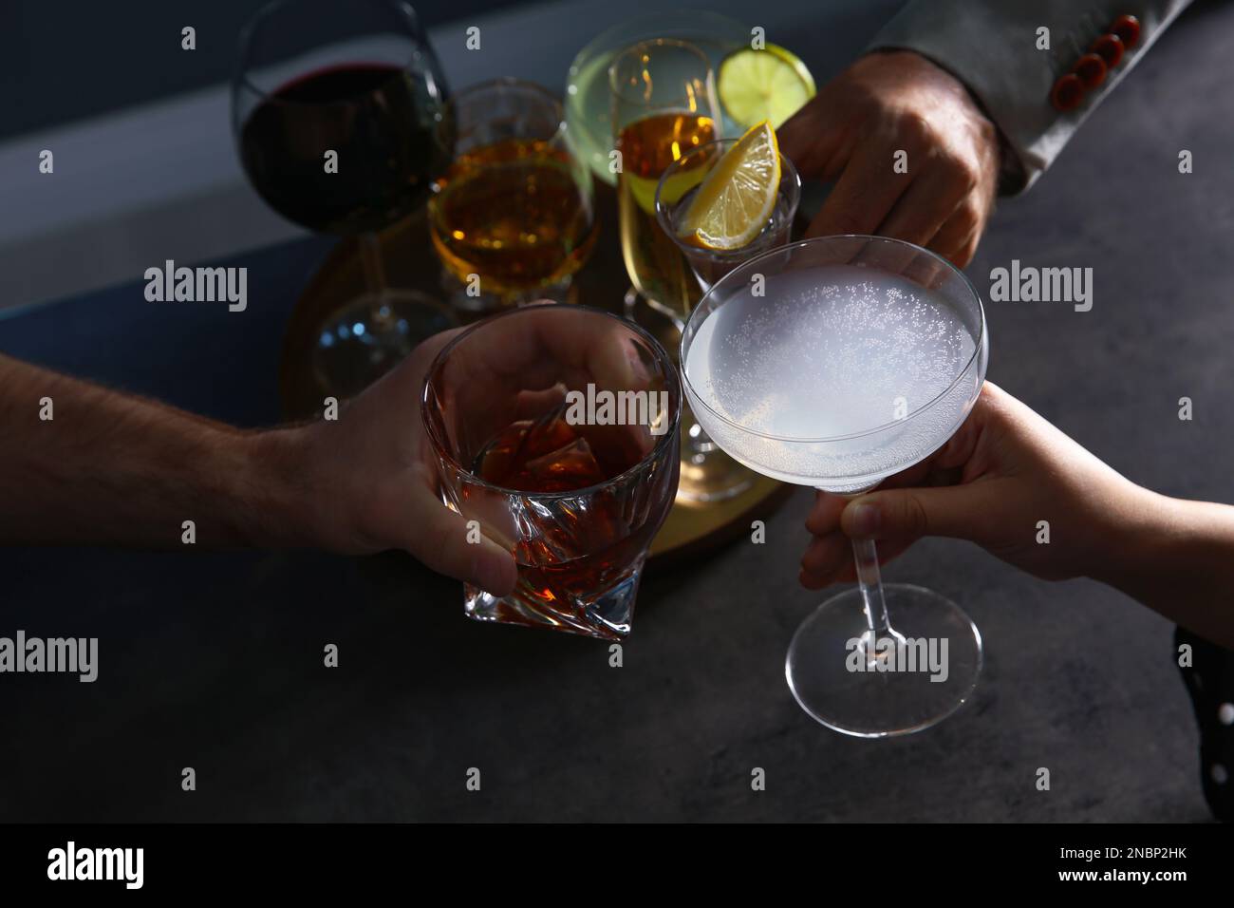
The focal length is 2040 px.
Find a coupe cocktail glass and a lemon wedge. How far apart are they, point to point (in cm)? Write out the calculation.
Coupe cocktail glass: pixel (847, 428), depth ≈ 61.8 cm
Lemon wedge: pixel (736, 194), depth ≈ 68.1 cm
Gap across the image ≈ 8.4 cm
Depth gap = 68.1 − 61.8 = 6.3 cm
Distance = √(gap across the image² + depth gap²) = √(8.4² + 6.3²) = 10.5 cm
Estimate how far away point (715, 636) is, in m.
0.73
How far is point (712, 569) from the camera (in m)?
0.75
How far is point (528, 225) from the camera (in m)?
0.77
